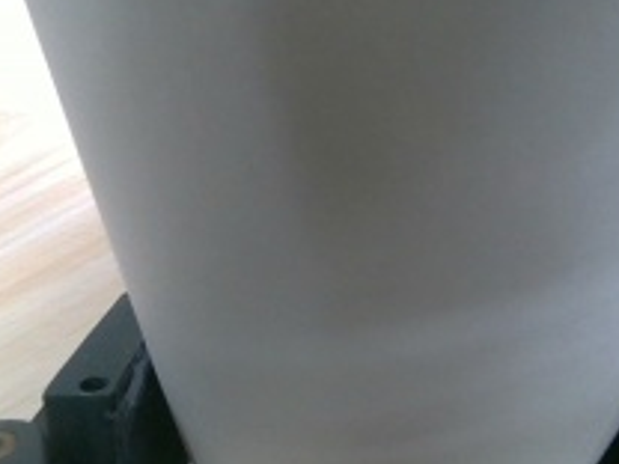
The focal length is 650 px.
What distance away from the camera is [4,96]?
18.3cm

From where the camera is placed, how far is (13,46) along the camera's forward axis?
0.20 metres

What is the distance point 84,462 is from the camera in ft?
0.22

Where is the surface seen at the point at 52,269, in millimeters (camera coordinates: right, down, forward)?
(-59, 9, 148)

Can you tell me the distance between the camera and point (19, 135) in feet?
0.57

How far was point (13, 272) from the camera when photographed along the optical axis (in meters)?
0.15

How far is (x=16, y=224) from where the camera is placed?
156 millimetres

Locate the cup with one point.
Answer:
(412, 248)

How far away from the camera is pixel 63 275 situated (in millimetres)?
147

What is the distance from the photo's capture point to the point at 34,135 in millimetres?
174

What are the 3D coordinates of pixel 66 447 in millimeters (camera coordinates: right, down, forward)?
(-26, 23, 68)
